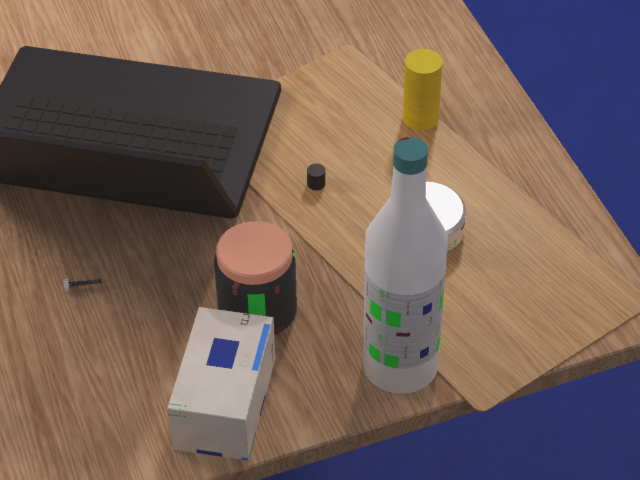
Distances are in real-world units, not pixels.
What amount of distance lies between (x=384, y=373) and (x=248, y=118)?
410 mm

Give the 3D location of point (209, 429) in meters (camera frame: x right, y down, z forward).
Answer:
(-0.104, 0.179, 1.488)

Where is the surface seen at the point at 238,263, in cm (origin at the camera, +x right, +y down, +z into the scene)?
(-8.0, 2.3, 155.5)

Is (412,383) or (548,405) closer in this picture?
(412,383)

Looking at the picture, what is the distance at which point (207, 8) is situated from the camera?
6.487ft

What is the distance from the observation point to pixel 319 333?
162.1 centimetres

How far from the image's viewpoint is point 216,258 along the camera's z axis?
5.193ft

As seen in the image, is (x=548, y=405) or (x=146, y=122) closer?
(x=146, y=122)

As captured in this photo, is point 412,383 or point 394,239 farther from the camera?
point 412,383

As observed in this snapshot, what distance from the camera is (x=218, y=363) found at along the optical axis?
1.51m

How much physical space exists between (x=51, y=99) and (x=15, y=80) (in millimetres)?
57

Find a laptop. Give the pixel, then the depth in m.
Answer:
[135, 120], 1.817 m

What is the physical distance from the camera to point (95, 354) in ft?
5.26

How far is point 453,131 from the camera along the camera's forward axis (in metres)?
1.82

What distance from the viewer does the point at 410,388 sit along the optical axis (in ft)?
5.12

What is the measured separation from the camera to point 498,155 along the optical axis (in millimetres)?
1796

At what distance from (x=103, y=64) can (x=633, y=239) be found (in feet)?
3.56

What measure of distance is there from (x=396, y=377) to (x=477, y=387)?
3.37 inches

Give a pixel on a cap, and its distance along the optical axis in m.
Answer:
(316, 177), 1.742 m
